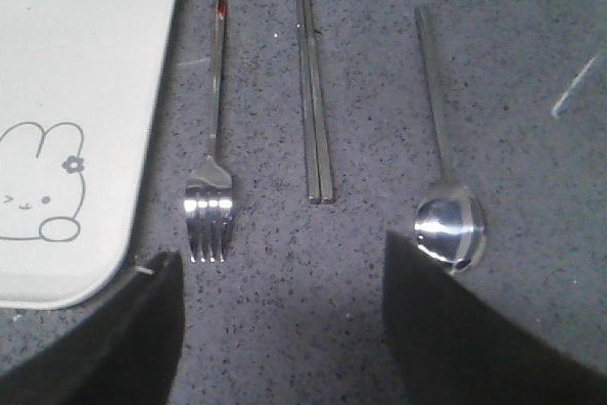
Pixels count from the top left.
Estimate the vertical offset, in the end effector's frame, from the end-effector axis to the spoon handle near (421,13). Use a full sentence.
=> The gripper's vertical error to the spoon handle near (421,13), expressed in its own frame, is 3.6 centimetres up.
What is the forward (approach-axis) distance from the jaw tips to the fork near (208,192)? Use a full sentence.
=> Along the gripper's pointing direction, the fork near (208,192) lies ahead of the fingertips by 15.0 centimetres.
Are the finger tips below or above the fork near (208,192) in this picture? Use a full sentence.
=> In the picture, the finger tips are below the fork near (208,192).
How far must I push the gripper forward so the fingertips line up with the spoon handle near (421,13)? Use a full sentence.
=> Along where the gripper points, the separation between its tips and the spoon handle near (421,13) is 25.5 centimetres.
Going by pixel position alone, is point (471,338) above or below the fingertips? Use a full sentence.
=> In the image, point (471,338) is below the fingertips.
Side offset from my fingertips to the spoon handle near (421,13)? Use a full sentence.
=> The off-center distance of the spoon handle near (421,13) from the gripper centerline is 9.3 centimetres right.
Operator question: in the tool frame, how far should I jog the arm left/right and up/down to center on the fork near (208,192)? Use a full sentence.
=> The sideways and vertical offset from the gripper's axis to the fork near (208,192) is 4.1 centimetres left and 4.8 centimetres down.
